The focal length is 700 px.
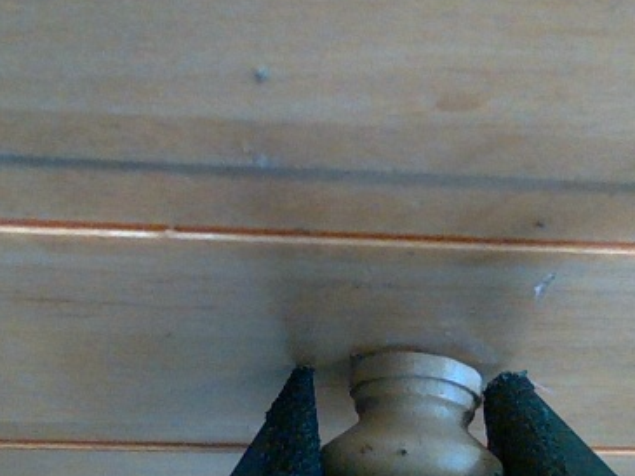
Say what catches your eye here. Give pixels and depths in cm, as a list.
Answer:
- drawer knob (411, 450): 8.0 cm

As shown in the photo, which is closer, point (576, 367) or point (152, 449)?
point (576, 367)

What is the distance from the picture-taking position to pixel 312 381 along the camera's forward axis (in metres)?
0.09

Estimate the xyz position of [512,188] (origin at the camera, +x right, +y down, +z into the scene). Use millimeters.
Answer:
(17, -4, 62)

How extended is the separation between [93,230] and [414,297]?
3.4 cm

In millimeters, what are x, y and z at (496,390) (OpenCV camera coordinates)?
(23, 20, 90)

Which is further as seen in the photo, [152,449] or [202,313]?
[152,449]

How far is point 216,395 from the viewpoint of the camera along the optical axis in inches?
3.96

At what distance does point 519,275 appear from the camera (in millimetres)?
73

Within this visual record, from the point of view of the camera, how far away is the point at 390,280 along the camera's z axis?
7.4cm

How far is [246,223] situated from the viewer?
2.57 inches

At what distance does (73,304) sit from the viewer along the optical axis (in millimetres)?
76

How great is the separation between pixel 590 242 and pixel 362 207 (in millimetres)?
24

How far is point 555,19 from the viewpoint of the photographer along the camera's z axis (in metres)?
0.05

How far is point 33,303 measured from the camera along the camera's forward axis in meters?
0.08

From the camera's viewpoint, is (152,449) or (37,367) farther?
(152,449)

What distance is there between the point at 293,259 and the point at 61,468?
0.09 m
